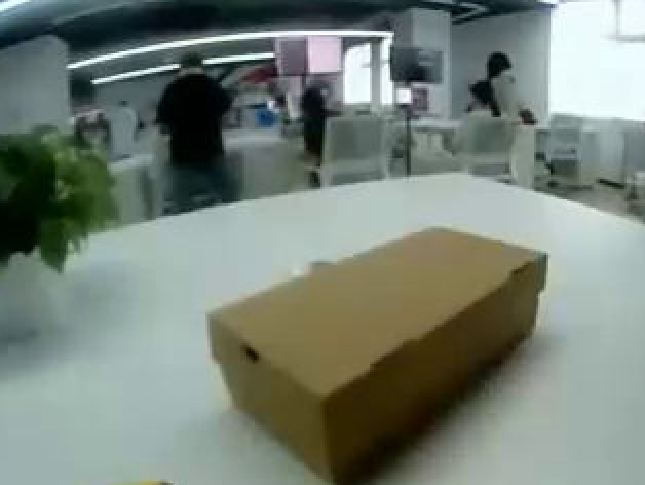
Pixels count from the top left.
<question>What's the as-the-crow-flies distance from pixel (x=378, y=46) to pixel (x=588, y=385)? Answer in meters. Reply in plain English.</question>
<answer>About 6.48 m.</answer>
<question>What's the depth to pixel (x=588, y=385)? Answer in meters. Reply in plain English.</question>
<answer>Somewhere near 0.33 m.</answer>
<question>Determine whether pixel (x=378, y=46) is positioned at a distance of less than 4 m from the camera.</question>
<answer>no</answer>
